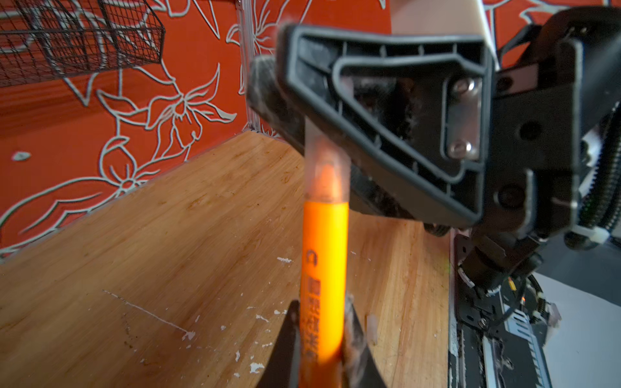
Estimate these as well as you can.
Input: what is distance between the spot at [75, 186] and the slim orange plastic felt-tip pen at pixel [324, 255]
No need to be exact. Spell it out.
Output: twenty-five inches
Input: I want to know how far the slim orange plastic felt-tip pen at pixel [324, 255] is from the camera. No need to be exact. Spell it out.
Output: three inches
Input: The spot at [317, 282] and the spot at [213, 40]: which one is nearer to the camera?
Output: the spot at [317, 282]
